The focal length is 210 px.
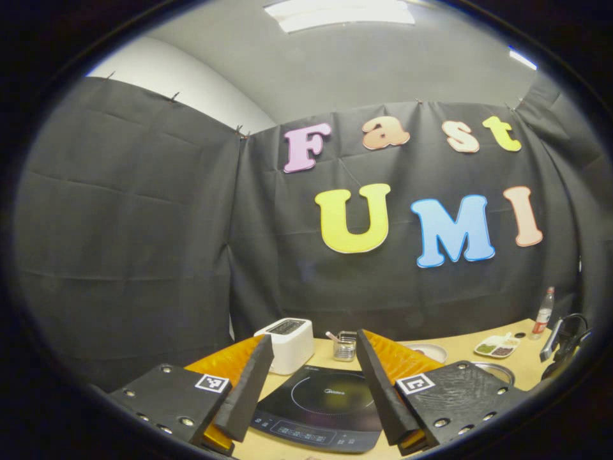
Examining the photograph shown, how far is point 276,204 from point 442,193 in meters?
0.834

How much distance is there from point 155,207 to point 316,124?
1087mm

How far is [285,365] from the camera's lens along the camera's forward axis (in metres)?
0.504

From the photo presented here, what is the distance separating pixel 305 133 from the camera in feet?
3.822

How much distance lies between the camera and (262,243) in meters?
1.040

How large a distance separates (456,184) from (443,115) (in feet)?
1.803

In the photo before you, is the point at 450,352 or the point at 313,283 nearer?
the point at 450,352

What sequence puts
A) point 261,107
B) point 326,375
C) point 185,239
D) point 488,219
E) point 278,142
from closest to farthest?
1. point 326,375
2. point 488,219
3. point 185,239
4. point 278,142
5. point 261,107

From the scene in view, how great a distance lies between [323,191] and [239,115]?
1.932 meters

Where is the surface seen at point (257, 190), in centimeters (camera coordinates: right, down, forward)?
(-29.4, -26.9, 116.7)

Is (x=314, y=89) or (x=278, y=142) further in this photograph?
(x=314, y=89)

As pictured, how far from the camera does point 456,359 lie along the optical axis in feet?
1.346

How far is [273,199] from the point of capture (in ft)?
3.627

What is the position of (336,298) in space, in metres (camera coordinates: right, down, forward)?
(0.135, 0.349, 0.870)

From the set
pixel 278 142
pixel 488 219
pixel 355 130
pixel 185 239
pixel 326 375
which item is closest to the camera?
pixel 326 375

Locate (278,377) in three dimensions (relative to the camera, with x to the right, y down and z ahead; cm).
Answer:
(-10.0, 53.8, 49.4)

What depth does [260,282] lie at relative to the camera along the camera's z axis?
3.323 feet

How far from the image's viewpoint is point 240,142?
138.2cm

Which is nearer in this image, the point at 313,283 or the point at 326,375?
the point at 326,375

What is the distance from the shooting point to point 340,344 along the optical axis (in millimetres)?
628

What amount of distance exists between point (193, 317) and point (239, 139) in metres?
1.397

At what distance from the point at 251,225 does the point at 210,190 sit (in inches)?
13.86

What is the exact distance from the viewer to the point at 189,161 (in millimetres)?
985
